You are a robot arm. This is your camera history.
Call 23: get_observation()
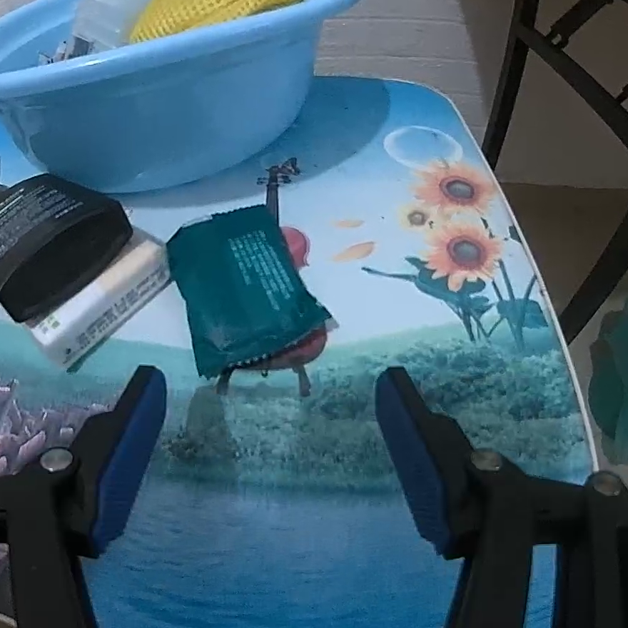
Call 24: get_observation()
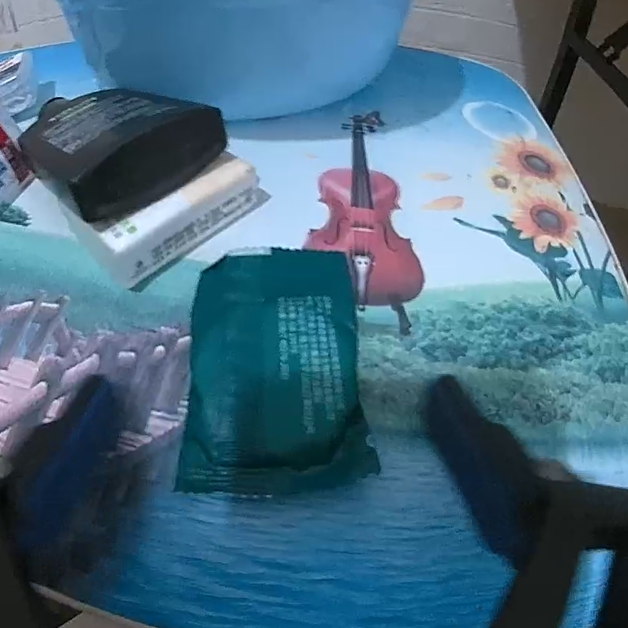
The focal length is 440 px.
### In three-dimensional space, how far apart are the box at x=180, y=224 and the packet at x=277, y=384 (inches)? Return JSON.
{"estimate_in": 2.5}

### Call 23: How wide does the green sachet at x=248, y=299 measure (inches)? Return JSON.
{"estimate_in": 1.8}

